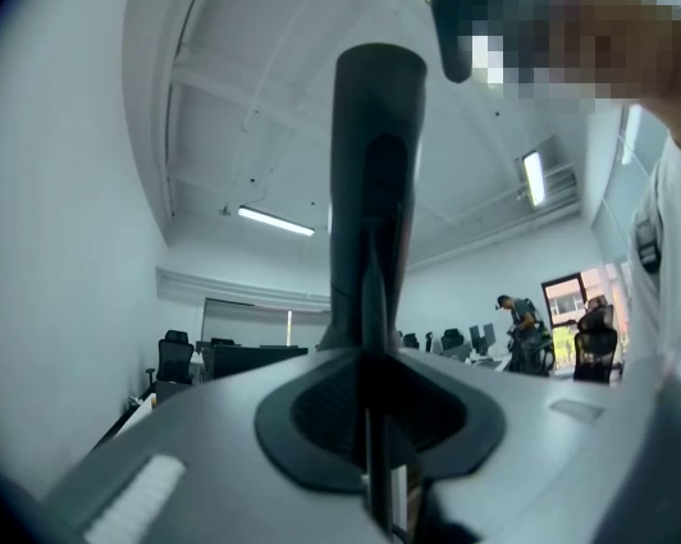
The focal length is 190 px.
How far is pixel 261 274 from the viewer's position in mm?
4120

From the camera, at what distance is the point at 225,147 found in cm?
228.0

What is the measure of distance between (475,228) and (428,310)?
2.310 meters

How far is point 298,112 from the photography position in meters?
1.826

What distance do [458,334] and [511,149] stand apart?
12.620 feet

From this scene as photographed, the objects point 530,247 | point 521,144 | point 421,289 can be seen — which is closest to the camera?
point 521,144

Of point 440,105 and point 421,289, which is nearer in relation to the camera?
point 440,105

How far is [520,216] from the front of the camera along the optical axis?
2860mm

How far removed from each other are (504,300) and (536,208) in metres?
2.311

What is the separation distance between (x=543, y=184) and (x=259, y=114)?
3810 mm

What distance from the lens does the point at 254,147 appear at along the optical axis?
91.70 inches

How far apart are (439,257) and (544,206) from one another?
2.567 meters

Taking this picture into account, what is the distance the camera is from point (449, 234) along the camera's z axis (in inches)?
163.41

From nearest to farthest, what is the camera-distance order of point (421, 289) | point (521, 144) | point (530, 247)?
point (521, 144)
point (530, 247)
point (421, 289)

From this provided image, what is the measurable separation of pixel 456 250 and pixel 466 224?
69.9 cm

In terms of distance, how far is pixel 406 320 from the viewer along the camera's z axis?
4.961 m

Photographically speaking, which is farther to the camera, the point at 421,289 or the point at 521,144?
the point at 421,289

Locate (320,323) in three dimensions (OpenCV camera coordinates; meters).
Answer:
(-0.512, 1.292, 4.856)

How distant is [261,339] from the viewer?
3997 mm

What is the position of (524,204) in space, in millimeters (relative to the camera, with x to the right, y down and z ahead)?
(3706, -1369, 2746)

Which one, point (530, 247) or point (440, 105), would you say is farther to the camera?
point (530, 247)

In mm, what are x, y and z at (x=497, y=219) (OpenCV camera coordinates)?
(3332, -1112, 3233)

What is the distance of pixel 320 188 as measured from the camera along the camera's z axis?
10.174 ft
